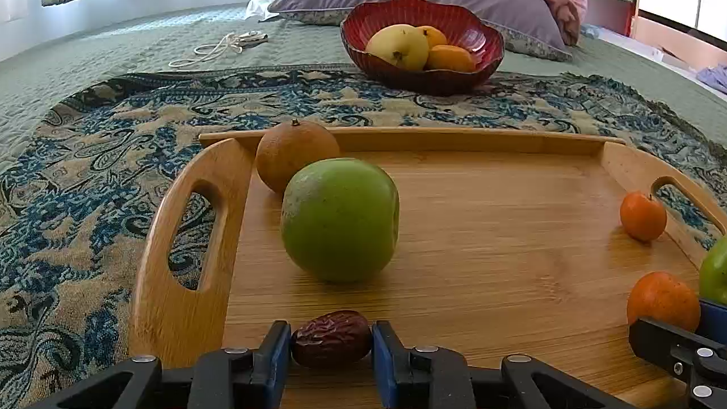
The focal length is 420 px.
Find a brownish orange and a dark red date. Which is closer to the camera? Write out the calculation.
Brownish orange: at (295, 153), depth ~ 24.1 cm
Dark red date: at (332, 339), depth ~ 14.6 cm
Depths: 14.6 < 24.1
Closer: dark red date
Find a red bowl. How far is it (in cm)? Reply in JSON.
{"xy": [484, 41], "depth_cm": 51.0}
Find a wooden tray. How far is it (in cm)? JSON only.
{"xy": [507, 223], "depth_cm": 24.5}
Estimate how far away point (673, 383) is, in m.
0.124
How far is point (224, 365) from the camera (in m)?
0.092
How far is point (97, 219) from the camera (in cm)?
25.1
